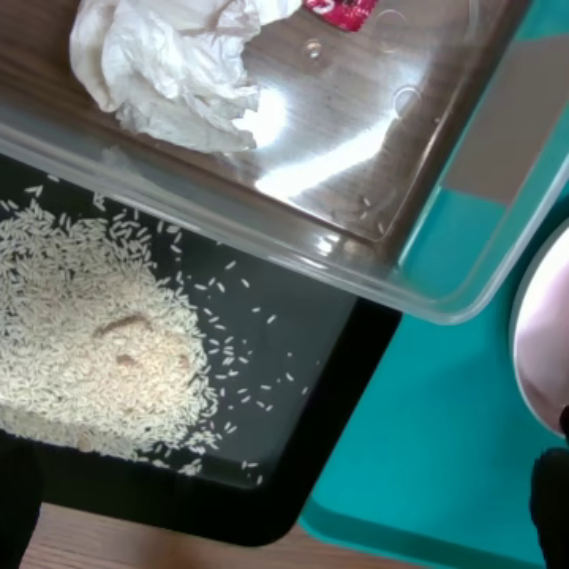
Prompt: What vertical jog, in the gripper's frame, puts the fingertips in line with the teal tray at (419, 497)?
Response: 228 millimetres down

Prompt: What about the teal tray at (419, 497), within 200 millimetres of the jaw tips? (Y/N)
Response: N

